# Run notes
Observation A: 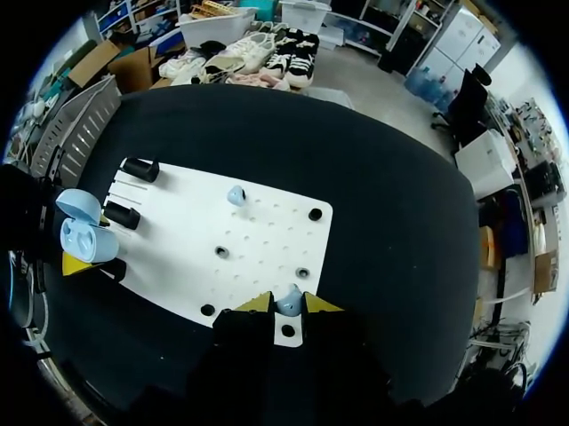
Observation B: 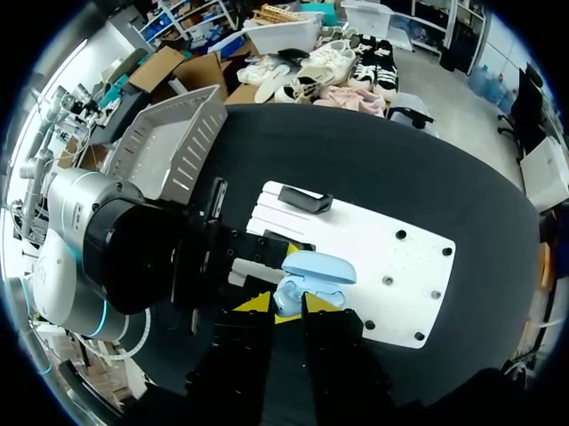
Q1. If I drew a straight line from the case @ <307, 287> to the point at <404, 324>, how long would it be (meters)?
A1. 0.185 m

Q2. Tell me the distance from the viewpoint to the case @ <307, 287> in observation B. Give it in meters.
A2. 0.106 m

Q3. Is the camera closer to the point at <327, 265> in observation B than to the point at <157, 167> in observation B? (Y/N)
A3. Y

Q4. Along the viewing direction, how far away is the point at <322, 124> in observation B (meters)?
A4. 0.285 m

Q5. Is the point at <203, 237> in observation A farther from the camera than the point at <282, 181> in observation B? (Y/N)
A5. N

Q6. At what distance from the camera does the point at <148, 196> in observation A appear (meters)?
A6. 0.178 m

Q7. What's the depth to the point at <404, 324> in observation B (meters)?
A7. 0.184 m

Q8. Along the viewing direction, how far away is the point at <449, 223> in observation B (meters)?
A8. 0.204 m

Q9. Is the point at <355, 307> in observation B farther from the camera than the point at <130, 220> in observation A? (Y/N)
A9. Y

